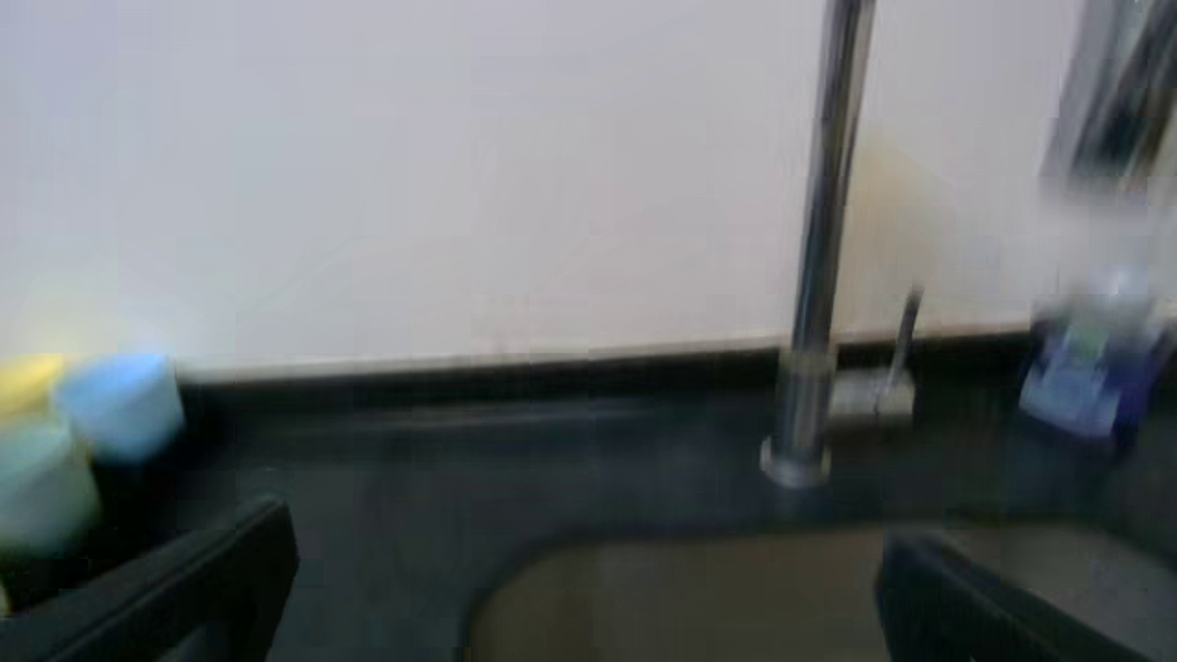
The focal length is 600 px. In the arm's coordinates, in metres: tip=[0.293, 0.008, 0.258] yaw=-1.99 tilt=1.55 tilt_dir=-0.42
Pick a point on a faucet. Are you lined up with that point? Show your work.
Faucet: at (822, 239)
Spot straight below the gripper: below the picture
Error right in the picture ≈ 0.128 m
Error up in the picture ≈ 0.268 m
Picture right, in the arm's axes = (cos(yaw), sin(yaw)) = (cos(-1.99), sin(-1.99)) = (-0.407, -0.913)
Picture up, in the arm's axes = (-sin(yaw), cos(yaw)) = (0.913, -0.407)
Move = error right × picture right + error up × picture up = 0.128 × (-0.407, -0.913) + 0.268 × (0.913, -0.407) = (0.193, -0.226) m
Target = tip + move = (0.293, 0.008) + (0.193, -0.226) = (0.486, -0.218) m
Distance to move = √(0.193² + (-0.226)²) = 0.297 m
Lined up (within 0.02 m)? 0.297 ≥ 0.02, so no
